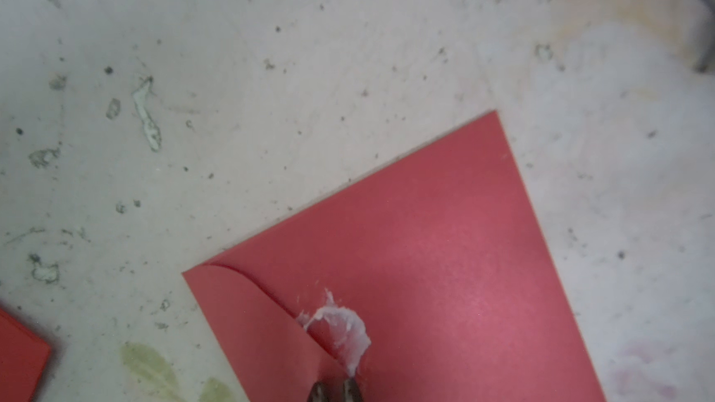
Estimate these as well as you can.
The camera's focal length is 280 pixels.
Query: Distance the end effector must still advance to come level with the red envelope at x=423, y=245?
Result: 1.7cm
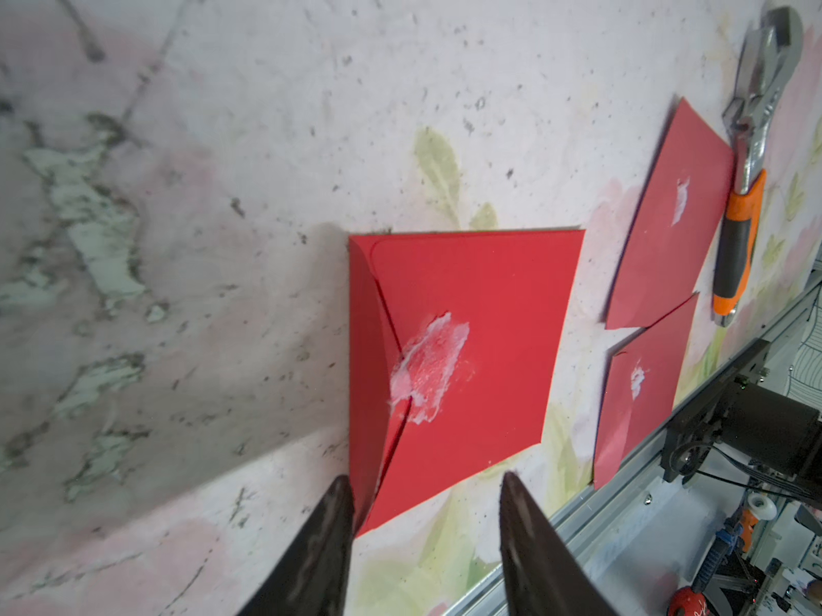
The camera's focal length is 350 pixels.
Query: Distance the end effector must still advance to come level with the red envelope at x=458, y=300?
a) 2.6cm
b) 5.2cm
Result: b)
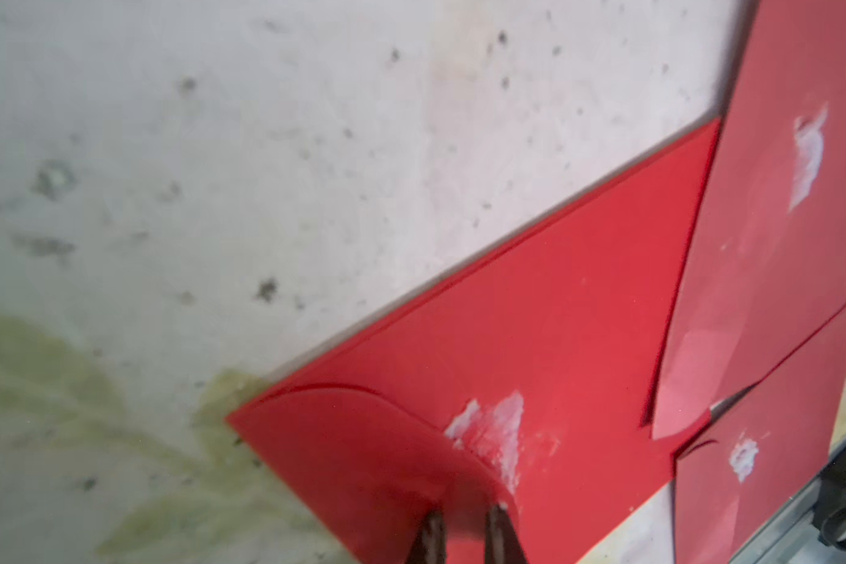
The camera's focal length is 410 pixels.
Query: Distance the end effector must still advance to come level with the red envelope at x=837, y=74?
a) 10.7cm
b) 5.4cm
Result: b)
